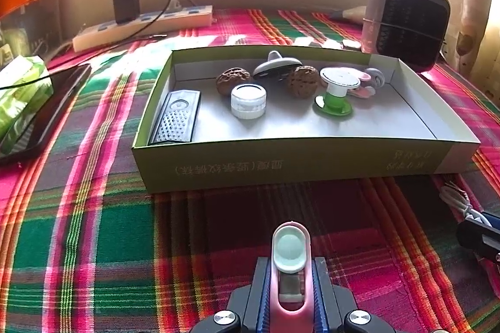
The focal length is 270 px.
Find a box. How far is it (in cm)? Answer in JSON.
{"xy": [403, 130], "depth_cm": 22.3}
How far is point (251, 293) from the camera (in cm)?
9.3
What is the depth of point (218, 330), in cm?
7.2
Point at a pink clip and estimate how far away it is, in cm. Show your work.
Location: (291, 309)
Opposite edges: (270, 278), (312, 278)
Span in the image = 312 - 270 = 42 px
Actual span ~ 1.7 cm
Distance from the camera = focal length * actual span / span in the image = 270 * 1.7 / 42 = 10.9 cm
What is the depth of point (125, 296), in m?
0.109
